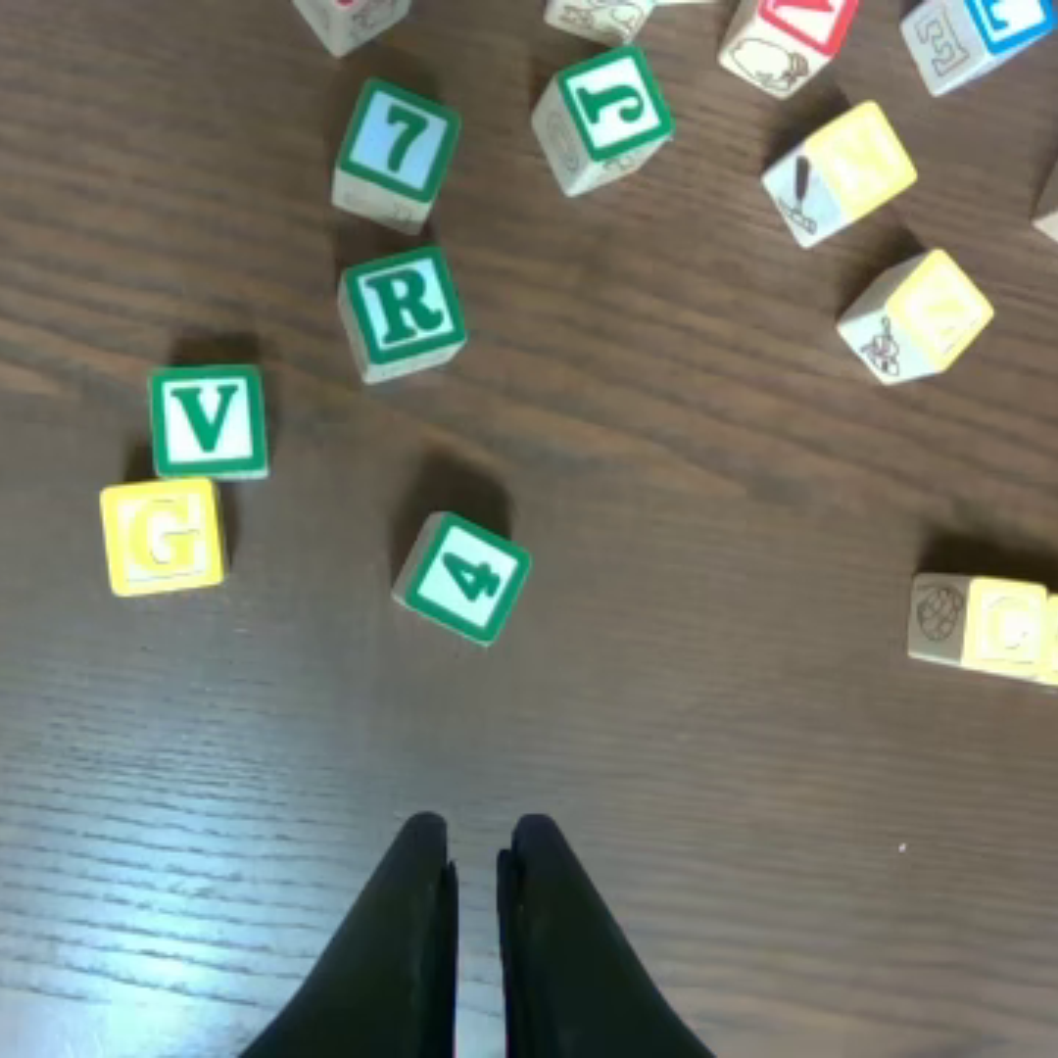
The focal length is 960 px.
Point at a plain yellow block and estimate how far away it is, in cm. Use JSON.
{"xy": [160, 512], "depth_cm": 26.3}
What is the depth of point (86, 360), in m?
0.289
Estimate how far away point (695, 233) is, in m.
0.326
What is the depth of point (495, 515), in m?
0.312
